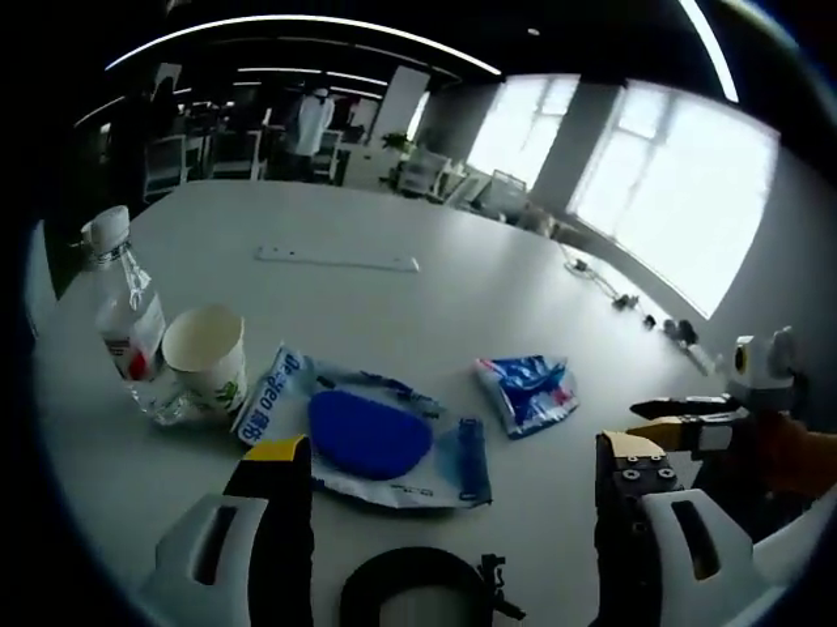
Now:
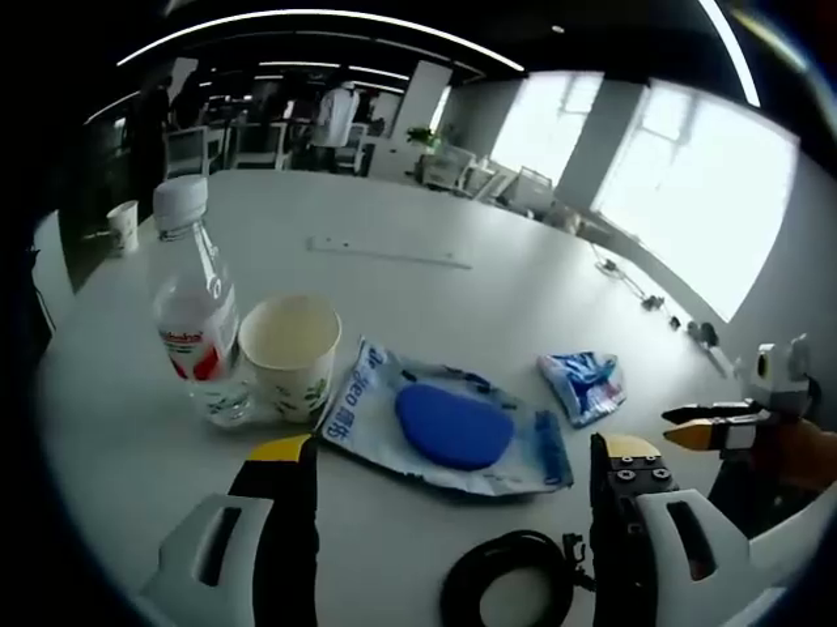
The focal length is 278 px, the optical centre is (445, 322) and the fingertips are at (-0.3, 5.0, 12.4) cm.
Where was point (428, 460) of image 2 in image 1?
[335, 466]
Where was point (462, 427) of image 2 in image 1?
[372, 435]
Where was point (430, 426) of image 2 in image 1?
[340, 432]
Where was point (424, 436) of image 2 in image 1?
[332, 442]
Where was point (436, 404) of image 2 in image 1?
[348, 410]
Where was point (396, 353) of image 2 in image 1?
[314, 359]
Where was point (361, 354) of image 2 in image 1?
[277, 360]
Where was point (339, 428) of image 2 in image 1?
[254, 430]
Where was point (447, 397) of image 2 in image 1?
[362, 404]
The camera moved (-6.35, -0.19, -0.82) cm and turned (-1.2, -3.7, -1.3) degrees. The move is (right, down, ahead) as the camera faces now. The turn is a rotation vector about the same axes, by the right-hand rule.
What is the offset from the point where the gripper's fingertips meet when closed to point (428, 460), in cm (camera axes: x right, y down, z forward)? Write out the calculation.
Match in image 1: (335, 466)
Lens distortion: too large to triangulate
Depth ~ 19.7 cm
Right of the camera ~ -1.3 cm
Down from the camera ~ 10.7 cm
From the fingertips = (right, down, depth) - fingertips = (-1.3, 10.7, 19.7) - (-0.3, 5.0, 12.4) = (-1.0, 5.7, 7.3) cm
Would closing now pinch that exact spot? no
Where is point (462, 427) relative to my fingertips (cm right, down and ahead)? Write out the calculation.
Match in image 1: (372, 435)
Lens distortion: too large to triangulate
Depth ~ 22.7 cm
Right of the camera ~ 1.4 cm
Down from the camera ~ 9.0 cm
From the fingertips = (right, down, depth) - fingertips = (1.4, 9.0, 22.7) - (-0.3, 5.0, 12.4) = (1.7, 4.0, 10.3) cm
Would closing now pinch that exact spot? no
